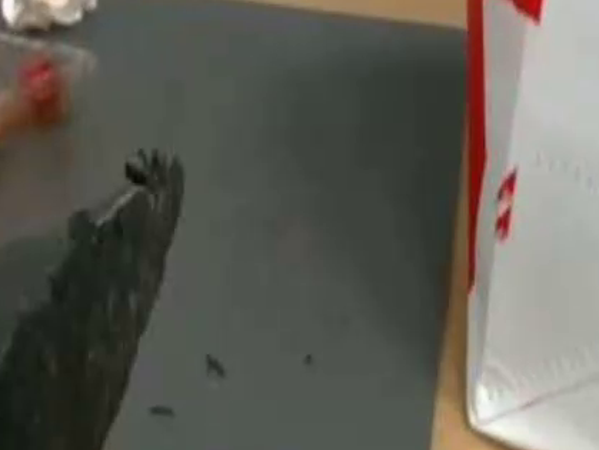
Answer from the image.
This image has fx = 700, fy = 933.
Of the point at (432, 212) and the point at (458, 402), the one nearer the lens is the point at (458, 402).
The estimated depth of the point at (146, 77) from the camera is 51.7 cm.
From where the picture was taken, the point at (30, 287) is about 9.1 cm away.
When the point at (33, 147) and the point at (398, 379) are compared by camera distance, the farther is the point at (33, 147).
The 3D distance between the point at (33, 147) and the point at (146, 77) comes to 9.5 cm.
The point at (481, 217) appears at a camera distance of 28.1 cm.
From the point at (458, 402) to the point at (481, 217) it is 6.4 cm.
